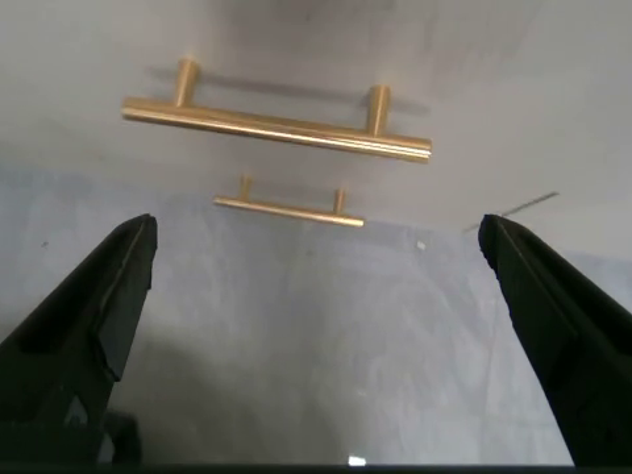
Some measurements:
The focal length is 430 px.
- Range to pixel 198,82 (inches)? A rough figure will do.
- Close to 8 inches.
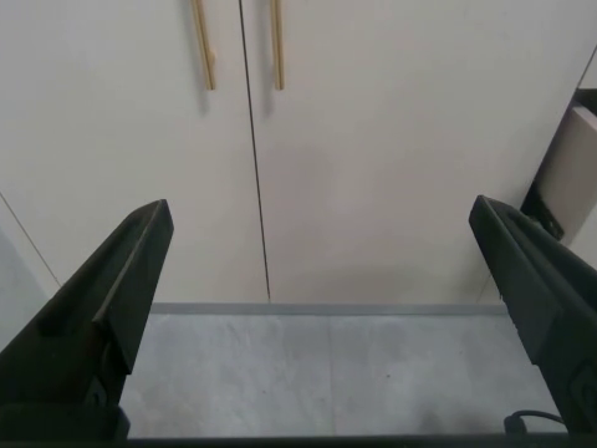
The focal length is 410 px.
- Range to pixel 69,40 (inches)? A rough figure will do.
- Close to 18 inches.
